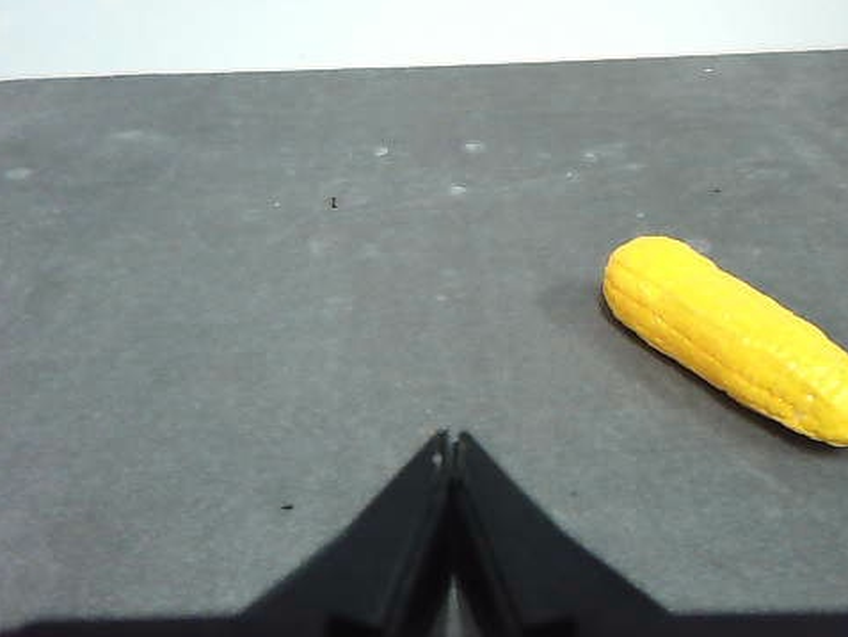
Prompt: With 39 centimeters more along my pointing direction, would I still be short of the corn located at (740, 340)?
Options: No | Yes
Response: No

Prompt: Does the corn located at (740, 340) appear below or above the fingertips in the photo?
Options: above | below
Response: above

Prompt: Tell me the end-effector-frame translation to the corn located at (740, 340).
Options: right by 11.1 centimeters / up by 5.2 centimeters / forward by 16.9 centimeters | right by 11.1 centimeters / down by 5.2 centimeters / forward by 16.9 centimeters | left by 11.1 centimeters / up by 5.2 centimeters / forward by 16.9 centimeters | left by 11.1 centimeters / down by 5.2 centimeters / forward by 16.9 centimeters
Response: right by 11.1 centimeters / down by 5.2 centimeters / forward by 16.9 centimeters

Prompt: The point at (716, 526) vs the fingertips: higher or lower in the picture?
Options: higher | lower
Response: lower

